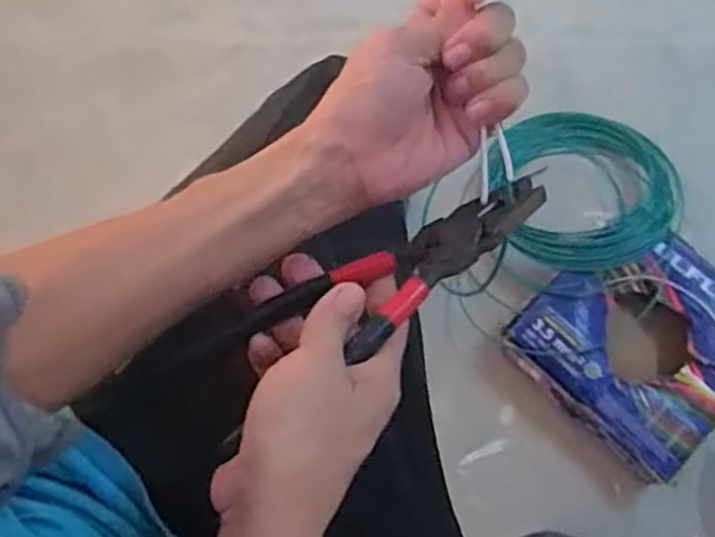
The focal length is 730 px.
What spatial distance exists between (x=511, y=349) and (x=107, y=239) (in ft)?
2.315

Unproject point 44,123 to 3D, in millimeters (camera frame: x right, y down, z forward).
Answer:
(-523, -242, 1237)

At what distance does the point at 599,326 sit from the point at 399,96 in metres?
0.704

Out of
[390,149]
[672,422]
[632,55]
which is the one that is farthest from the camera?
[632,55]

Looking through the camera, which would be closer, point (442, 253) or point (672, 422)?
point (442, 253)

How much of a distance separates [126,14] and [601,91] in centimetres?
82.9

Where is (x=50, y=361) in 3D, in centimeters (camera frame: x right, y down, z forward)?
(-14.6, 4.4, 35.8)

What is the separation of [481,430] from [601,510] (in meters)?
0.190

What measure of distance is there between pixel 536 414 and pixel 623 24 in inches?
26.49

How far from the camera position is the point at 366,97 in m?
0.365

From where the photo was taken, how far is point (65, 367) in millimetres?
364

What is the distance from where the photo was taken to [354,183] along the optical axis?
37.9 centimetres

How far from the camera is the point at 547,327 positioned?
97.2 cm

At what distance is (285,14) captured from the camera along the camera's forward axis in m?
1.248

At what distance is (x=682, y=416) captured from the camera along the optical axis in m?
0.929

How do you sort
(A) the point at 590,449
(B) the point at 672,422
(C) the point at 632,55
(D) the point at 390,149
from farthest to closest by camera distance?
(C) the point at 632,55 > (A) the point at 590,449 > (B) the point at 672,422 > (D) the point at 390,149

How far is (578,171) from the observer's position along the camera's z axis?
1.101 meters

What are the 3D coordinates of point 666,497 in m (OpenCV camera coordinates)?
(0.417, 0.308, 0.990)

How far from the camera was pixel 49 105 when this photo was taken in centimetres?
123.8

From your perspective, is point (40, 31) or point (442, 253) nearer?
point (442, 253)

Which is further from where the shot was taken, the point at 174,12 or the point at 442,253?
the point at 174,12

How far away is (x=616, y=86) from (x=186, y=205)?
1003 mm

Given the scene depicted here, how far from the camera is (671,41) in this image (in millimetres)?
1196
